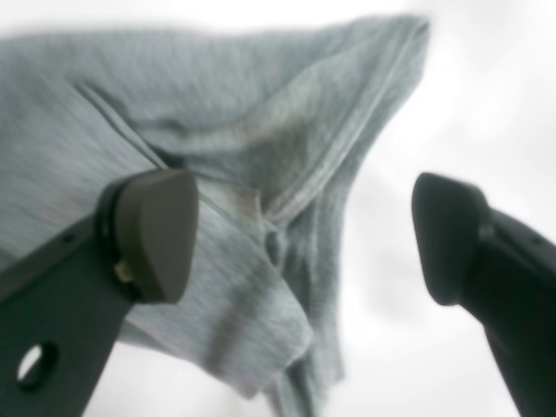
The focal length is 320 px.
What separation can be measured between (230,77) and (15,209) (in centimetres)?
13.9

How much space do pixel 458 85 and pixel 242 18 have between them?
132 mm

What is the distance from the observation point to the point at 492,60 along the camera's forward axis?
0.531 feet

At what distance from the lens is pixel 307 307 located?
15.2 centimetres

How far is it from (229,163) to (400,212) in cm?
9.6

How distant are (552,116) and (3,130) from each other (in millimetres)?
296

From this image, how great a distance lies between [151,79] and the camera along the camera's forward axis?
0.558 ft

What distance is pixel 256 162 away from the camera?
0.514 feet

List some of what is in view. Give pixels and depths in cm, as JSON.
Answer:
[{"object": "T-shirt", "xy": [232, 128], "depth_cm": 15.9}]

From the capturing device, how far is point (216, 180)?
16.2 centimetres

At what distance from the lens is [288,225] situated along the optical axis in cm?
15.4

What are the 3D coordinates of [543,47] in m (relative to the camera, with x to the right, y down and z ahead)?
(0.140, -0.085, 0.156)

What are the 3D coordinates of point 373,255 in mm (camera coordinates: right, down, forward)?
(54, 26, 176)

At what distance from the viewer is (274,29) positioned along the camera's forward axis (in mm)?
182

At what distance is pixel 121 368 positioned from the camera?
8.31 inches
